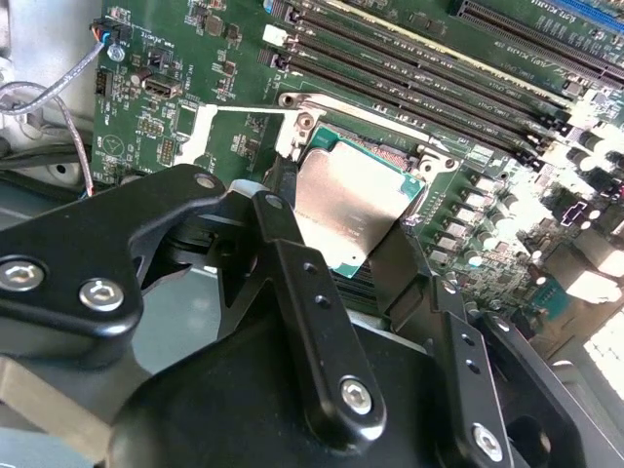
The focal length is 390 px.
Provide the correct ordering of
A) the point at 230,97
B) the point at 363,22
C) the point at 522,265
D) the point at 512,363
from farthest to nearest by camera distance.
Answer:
the point at 522,265
the point at 230,97
the point at 363,22
the point at 512,363

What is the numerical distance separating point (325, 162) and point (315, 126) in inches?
2.72

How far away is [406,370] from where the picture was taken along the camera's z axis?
0.272 feet

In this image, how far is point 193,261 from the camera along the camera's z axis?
104mm

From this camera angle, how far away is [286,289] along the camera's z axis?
7.8cm

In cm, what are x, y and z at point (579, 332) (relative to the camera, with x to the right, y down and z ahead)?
(16.4, 6.2, 23.3)

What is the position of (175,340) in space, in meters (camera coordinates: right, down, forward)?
(-0.072, 0.058, 0.203)

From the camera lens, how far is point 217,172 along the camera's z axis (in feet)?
0.727

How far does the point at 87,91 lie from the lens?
0.214m

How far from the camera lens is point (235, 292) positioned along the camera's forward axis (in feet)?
0.344

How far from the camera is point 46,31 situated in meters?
0.199

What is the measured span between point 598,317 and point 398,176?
17.5 cm

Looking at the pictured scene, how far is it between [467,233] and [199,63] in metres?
0.178

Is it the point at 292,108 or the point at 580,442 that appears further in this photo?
the point at 292,108

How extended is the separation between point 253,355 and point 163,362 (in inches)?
5.69

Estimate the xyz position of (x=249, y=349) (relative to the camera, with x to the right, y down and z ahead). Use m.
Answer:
(-0.011, 0.021, 0.068)

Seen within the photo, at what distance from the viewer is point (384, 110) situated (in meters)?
0.197

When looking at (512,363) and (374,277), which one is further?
(374,277)

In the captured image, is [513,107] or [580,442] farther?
[513,107]

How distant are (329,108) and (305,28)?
0.125ft

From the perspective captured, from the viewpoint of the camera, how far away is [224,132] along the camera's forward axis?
0.209 meters

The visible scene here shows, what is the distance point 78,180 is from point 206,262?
190 millimetres

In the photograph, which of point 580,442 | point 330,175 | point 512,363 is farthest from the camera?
point 330,175
